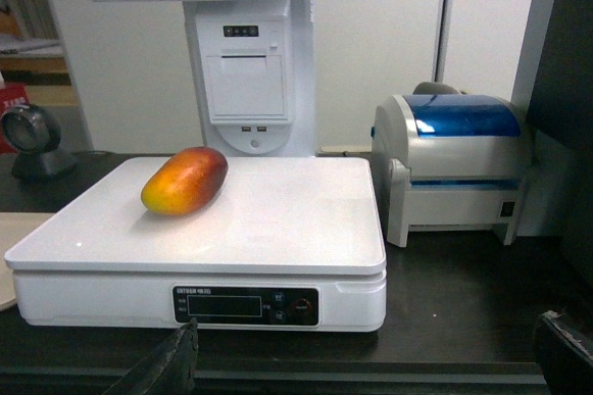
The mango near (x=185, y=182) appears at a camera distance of 42 centimetres.
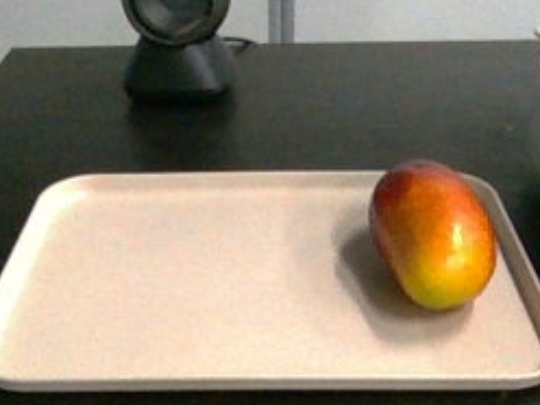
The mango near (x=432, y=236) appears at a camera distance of 46 centimetres.
